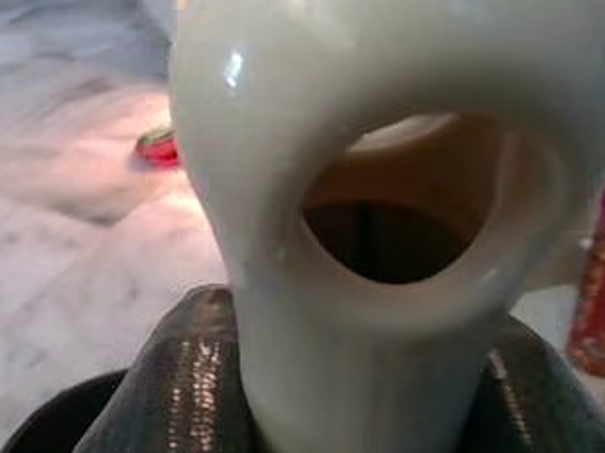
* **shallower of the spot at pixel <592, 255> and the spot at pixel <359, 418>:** The spot at pixel <359, 418>
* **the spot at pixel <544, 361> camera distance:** 8 cm
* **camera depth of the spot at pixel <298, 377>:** 6 cm
